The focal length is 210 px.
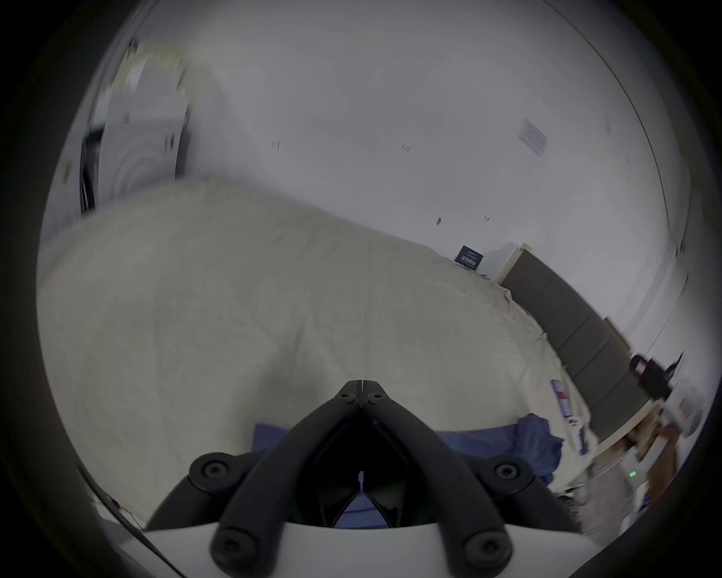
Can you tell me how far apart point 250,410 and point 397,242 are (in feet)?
3.042

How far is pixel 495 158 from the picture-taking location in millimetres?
881

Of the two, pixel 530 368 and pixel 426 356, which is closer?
pixel 426 356

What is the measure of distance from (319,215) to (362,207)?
279 millimetres

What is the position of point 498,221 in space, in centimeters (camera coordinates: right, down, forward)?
(82.7, -41.4, 108.1)

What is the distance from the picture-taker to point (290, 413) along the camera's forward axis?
23.9cm

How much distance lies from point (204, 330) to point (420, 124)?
1.179 metres

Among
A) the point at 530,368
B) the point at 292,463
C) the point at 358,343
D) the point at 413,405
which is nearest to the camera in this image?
the point at 292,463

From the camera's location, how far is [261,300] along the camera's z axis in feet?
1.218

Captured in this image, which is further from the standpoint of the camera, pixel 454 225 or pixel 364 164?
pixel 454 225

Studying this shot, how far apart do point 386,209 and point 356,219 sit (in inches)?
6.73

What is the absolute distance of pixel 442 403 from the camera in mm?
346

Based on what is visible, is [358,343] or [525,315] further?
[525,315]

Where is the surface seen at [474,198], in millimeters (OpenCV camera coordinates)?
(634, -512, 1023)

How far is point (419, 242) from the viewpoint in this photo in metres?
1.177

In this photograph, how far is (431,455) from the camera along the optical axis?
51 mm

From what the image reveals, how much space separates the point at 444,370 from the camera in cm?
42.0

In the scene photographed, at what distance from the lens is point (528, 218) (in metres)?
1.048

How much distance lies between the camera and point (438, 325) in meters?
0.546

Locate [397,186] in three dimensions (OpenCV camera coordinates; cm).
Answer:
(18.4, -53.5, 101.2)

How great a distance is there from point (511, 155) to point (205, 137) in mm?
1775

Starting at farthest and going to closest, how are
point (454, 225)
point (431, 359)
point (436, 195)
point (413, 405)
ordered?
1. point (454, 225)
2. point (436, 195)
3. point (431, 359)
4. point (413, 405)

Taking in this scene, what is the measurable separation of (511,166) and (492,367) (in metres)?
1.122
